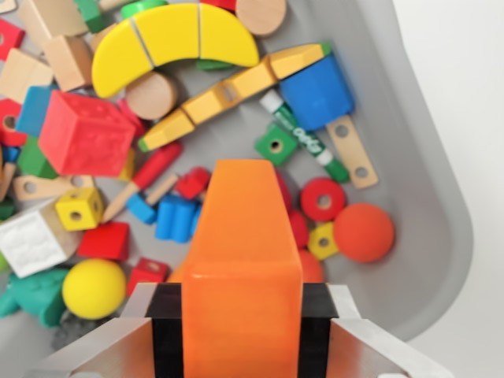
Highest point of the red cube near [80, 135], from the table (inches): 2.6
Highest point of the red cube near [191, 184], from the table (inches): 0.7
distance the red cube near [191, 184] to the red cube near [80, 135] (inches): 4.4
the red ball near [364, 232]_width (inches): 2.3
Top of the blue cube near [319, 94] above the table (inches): 1.9
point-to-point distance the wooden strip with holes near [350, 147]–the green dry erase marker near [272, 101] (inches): 3.7
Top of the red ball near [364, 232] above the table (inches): 2.0
